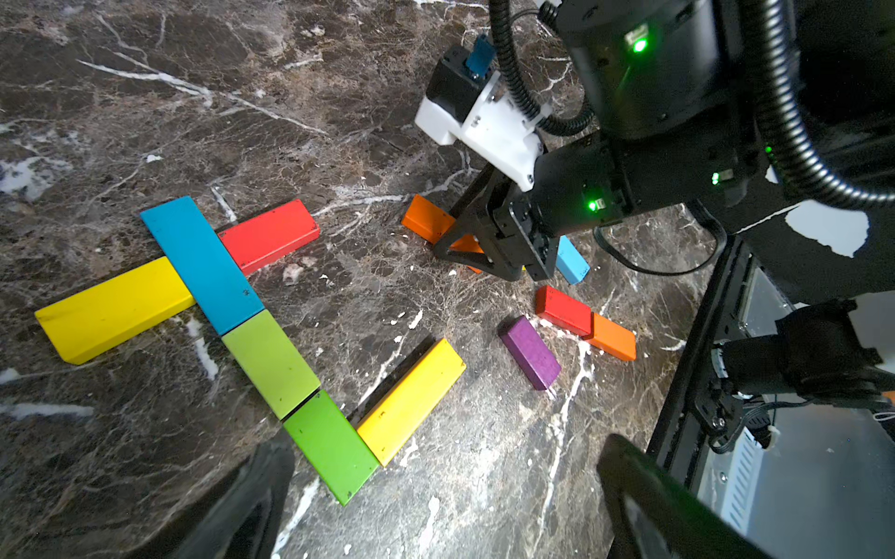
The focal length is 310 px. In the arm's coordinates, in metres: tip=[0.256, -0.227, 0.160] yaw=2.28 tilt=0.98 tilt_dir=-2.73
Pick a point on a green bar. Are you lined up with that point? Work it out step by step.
Green bar: at (328, 445)
Going straight down, the gripper lands at: (358, 440)
Offset right in the image ≈ -0.018 m
Offset up in the image ≈ -0.003 m
Image right, in the arm's axes = (cos(yaw), sin(yaw)) = (cos(2.28), sin(2.28)) = (-0.651, 0.759)
Image up, in the arm's axes = (-sin(yaw), cos(yaw)) = (-0.759, -0.651)
Move = offset right × image right + offset up × image up = -0.018 × (-0.651, 0.759) + (-0.003) × (-0.759, -0.651) = (0.014, -0.012) m
Goal = tip + move = (0.256, -0.227) + (0.014, -0.012) = (0.270, -0.239) m
Distance to move = √(0.014² + (-0.012)²) = 0.018 m
Lined up (within 0.02 m)? 0.018 < 0.02, so yes
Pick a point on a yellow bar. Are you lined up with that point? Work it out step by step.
Yellow bar: at (114, 310)
Going straight down, the gripper lands at: (358, 440)
Offset right in the image ≈ -0.144 m
Offset up in the image ≈ 0.062 m
Image right, in the arm's axes = (cos(yaw), sin(yaw)) = (cos(2.28), sin(2.28)) = (-0.651, 0.759)
Image up, in the arm's axes = (-sin(yaw), cos(yaw)) = (-0.759, -0.651)
Move = offset right × image right + offset up × image up = -0.144 × (-0.651, 0.759) + 0.062 × (-0.759, -0.651) = (0.047, -0.150) m
Goal = tip + move = (0.256, -0.227) + (0.047, -0.150) = (0.303, -0.377) m
Distance to move = √(0.047² + (-0.150)²) = 0.157 m
Lined up (within 0.02 m)? 0.157 ≥ 0.02, so no
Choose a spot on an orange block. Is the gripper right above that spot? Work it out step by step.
Orange block: at (426, 219)
Going straight down, the gripper lands at: (358, 440)
Offset right in the image ≈ 0.042 m
Offset up in the image ≈ 0.170 m
Image right, in the arm's axes = (cos(yaw), sin(yaw)) = (cos(2.28), sin(2.28)) = (-0.651, 0.759)
Image up, in the arm's axes = (-sin(yaw), cos(yaw)) = (-0.759, -0.651)
Move = offset right × image right + offset up × image up = 0.042 × (-0.651, 0.759) + 0.170 × (-0.759, -0.651) = (-0.156, -0.079) m
Goal = tip + move = (0.256, -0.227) + (-0.156, -0.079) = (0.100, -0.306) m
Distance to move = √((-0.156)² + (-0.079)²) = 0.175 m
Lined up (within 0.02 m)? 0.175 ≥ 0.02, so no
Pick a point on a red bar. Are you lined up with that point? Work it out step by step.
Red bar: at (268, 235)
Going straight down, the gripper lands at: (358, 440)
Offset right in the image ≈ -0.079 m
Offset up in the image ≈ 0.123 m
Image right, in the arm's axes = (cos(yaw), sin(yaw)) = (cos(2.28), sin(2.28)) = (-0.651, 0.759)
Image up, in the arm's axes = (-sin(yaw), cos(yaw)) = (-0.759, -0.651)
Move = offset right × image right + offset up × image up = -0.079 × (-0.651, 0.759) + 0.123 × (-0.759, -0.651) = (-0.042, -0.140) m
Goal = tip + move = (0.256, -0.227) + (-0.042, -0.140) = (0.214, -0.367) m
Distance to move = √((-0.042)² + (-0.140)²) = 0.146 m
Lined up (within 0.02 m)? 0.146 ≥ 0.02, so no
